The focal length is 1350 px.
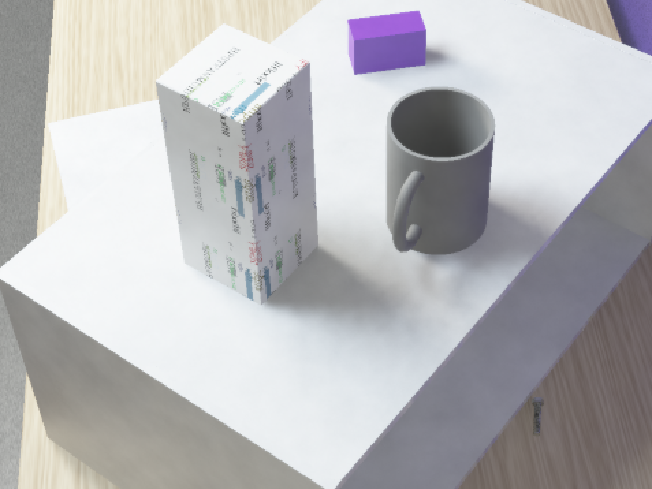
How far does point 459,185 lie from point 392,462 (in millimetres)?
290

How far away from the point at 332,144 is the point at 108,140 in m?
0.35

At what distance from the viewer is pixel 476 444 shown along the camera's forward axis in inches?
45.34

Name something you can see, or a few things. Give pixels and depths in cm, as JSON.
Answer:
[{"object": "mug", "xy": [432, 183], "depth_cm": 96.2}, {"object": "block", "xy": [387, 43], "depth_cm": 113.8}, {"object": "box", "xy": [241, 160], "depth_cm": 88.3}]

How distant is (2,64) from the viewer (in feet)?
8.91

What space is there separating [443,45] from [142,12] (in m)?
0.51

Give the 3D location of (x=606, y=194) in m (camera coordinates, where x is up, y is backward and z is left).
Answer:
(0.048, -1.298, -0.271)

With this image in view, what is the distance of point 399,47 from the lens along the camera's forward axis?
1143mm

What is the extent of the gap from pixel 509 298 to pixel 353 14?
0.983 feet

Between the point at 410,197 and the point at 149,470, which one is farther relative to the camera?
the point at 149,470

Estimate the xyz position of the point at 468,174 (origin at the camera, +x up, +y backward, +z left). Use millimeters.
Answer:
(50, -960, -101)

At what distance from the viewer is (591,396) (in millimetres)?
1191

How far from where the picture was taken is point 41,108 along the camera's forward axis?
2.62 metres

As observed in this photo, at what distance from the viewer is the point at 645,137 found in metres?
1.22

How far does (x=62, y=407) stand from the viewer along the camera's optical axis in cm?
110.8

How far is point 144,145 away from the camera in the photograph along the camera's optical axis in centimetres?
136.3
